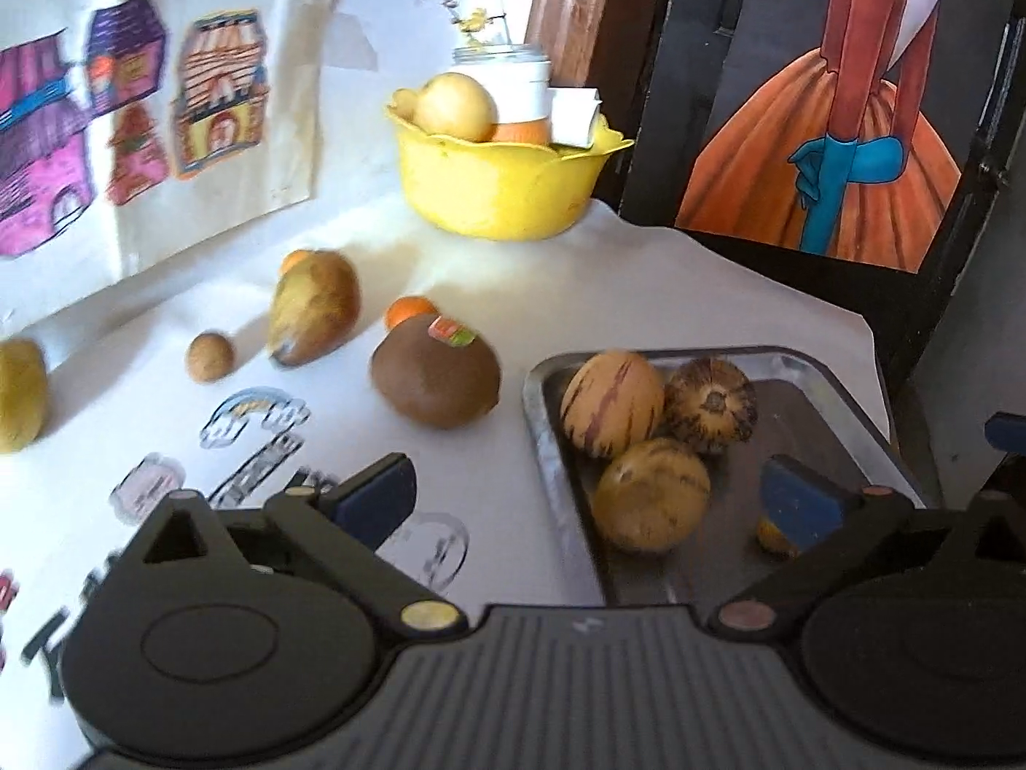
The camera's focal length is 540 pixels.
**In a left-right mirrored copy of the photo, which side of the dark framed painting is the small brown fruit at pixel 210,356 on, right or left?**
right

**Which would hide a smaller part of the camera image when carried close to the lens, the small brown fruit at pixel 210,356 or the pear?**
the small brown fruit

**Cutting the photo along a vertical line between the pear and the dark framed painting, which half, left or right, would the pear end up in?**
left

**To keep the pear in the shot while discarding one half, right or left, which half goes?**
right

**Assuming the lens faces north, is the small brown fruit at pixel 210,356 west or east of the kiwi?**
west

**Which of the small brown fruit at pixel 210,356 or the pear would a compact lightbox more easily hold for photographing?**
the small brown fruit

